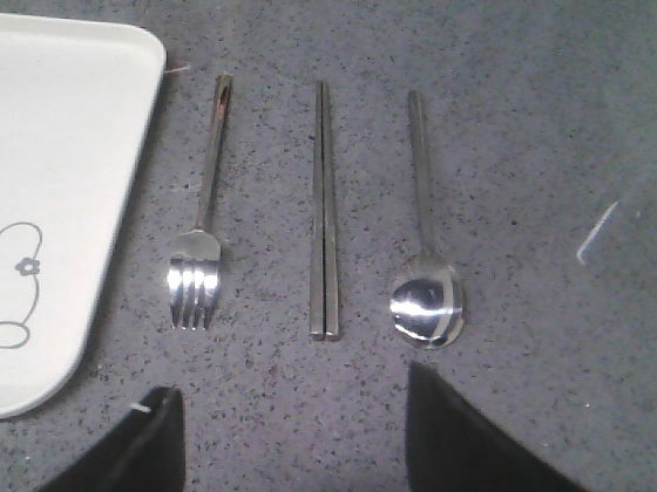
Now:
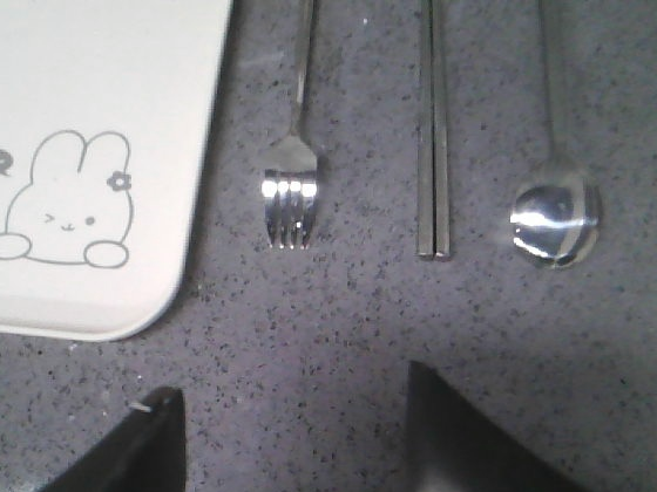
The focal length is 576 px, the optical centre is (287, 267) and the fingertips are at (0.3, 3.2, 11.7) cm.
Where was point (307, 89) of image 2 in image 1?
[214, 192]
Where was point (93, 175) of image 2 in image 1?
[2, 260]
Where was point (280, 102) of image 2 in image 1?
[190, 202]
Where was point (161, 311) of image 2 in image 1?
[57, 387]
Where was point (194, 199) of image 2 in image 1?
[100, 283]
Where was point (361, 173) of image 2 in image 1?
[261, 264]
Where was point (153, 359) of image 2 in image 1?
[44, 438]
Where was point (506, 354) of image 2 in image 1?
[390, 425]
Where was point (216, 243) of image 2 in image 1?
[120, 324]
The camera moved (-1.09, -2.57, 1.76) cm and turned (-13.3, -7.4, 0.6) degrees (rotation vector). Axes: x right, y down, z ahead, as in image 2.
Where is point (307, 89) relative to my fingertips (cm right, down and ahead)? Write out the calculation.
In image 1: (214, 192)
Lens distortion: small
Corrected for the turn = (214, 192) rotated by (13.3, 7.4, -0.6) degrees = (285, 51)
Parallax in y = 51 − 89 = -38 px
Pixels from centre = 51 − 267 = -216 px
Depth = (focal length × move down − pixels from centre × move ahead) / parallax = (576 × (-2.57) − (-216) × 1.76) / (-38) = (-1480.32 − (-380.16)) / (-38) = -1100.16 / (-38) = 29.0 cm
Right of the camera = (x − centre x) × depth / focal length = (307 − 287) × 29.0 / 576 = 1.0 cm
Down from the camera = (y − centre y) × depth / focal length = (89 − 267) × 29.0 / 576 = -9.0 cm
From the fingertips = (right, down, depth) − fingertips = (1.0, -9.0, 29.0) − (0.3, 3.2, 11.7) = (0.7, -12.2, 17.3) cm
Between the fingers? no
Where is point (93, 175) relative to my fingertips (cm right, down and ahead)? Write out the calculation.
In image 1: (2, 260)
Lens distortion: small
Corrected for the turn = (2, 260) rotated by (13.3, 7.4, -0.6) degrees = (82, 130)
Parallax in y = 130 − 175 = -45 px
Pixels from centre = 130 − 267 = -137 px
Depth = (focal length × move down − pixels from centre × move ahead) / parallax = (576 × (-2.57) − (-137) × 1.76) / (-45) = (-1480.32 − (-241.12)) / (-45) = -1239.2 / (-45) = 27.5 cm
Right of the camera = (x − centre x) × depth / focal length = (93 − 287) × 27.5 / 576 = -9.3 cm
Down from the camera = (y − centre y) × depth / focal length = (175 − 267) × 27.5 / 576 = -4.4 cm
From the fingertips = (right, down, depth) − fingertips = (-9.3, -4.4, 27.5) − (0.3, 3.2, 11.7) = (-9.6, -7.6, 15.8) cm
Between the fingers? no
